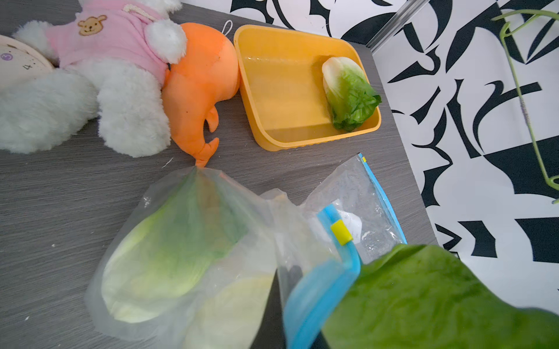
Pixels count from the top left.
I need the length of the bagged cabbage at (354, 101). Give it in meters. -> It measures roughly 0.170 meters.
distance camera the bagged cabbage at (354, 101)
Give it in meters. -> Maybe 0.430 meters.
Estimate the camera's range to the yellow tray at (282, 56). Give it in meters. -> About 0.480 meters.
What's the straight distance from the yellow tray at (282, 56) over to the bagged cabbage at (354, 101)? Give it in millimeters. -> My estimate is 204 millimeters.
